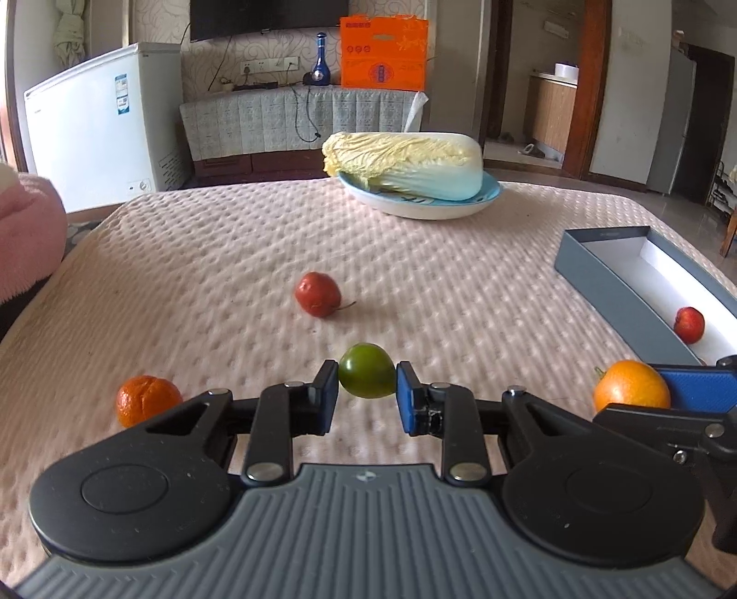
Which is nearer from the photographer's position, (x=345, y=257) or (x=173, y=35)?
(x=345, y=257)

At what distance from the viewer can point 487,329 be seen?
23.9cm

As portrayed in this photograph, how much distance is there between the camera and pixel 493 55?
1.686 metres

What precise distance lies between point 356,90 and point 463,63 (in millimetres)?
803

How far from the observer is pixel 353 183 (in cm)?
40.1

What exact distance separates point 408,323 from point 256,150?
5.353 ft

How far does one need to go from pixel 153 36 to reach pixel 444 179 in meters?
2.231

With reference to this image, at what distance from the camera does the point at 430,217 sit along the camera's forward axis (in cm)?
35.7

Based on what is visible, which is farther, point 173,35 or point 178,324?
point 173,35

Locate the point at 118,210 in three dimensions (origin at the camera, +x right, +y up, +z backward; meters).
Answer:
(-0.364, 0.114, -0.396)

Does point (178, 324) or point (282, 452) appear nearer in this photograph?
point (282, 452)

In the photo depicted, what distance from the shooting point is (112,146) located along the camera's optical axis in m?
1.215

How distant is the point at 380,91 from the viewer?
4.745 feet

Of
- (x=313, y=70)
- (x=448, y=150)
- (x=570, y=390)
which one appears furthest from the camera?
(x=313, y=70)

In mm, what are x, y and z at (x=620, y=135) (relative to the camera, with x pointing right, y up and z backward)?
(2052, 1245, -2017)

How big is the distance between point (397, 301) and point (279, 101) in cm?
155.2

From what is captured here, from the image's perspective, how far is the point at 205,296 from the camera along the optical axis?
25.6cm

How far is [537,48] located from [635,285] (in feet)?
12.044

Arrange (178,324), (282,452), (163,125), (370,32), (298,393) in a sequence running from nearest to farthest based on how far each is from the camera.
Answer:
(282,452), (298,393), (178,324), (370,32), (163,125)

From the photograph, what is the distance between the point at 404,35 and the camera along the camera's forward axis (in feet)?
4.144

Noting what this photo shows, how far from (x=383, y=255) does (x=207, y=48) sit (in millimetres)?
2069

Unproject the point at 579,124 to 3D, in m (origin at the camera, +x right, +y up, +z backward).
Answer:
(1.664, 1.289, -2.099)

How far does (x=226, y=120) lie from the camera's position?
1.463 m
